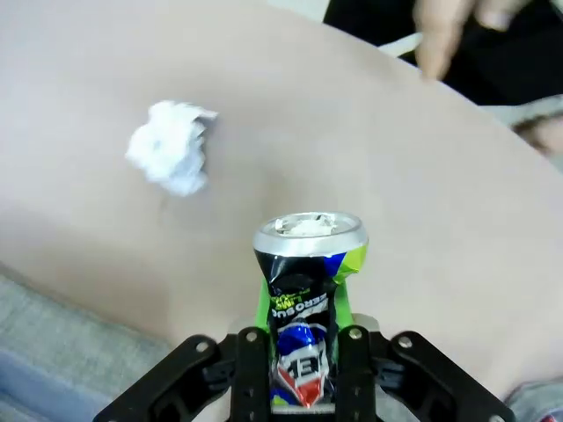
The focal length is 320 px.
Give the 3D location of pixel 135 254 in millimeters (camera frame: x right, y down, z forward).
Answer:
(-115, 29, 227)

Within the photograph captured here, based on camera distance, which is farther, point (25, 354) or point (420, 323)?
point (420, 323)

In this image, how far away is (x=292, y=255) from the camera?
4.81 inches

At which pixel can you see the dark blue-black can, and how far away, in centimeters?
[309,264], 12.3 centimeters

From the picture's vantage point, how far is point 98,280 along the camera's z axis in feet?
0.742

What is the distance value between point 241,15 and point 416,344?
230 millimetres

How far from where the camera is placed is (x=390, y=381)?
9.8cm

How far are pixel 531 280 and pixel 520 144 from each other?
15.7cm

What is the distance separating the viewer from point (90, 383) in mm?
159

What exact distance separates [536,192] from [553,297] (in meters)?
0.157

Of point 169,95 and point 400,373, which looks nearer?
point 400,373

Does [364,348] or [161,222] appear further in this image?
[161,222]

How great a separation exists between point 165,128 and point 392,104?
0.166 metres

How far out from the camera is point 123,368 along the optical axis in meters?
0.188

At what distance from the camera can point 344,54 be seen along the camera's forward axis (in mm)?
214

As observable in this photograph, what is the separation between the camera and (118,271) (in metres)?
0.227

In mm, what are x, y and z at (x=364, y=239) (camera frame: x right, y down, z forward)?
(34, 10, 133)

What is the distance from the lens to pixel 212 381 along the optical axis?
101 mm
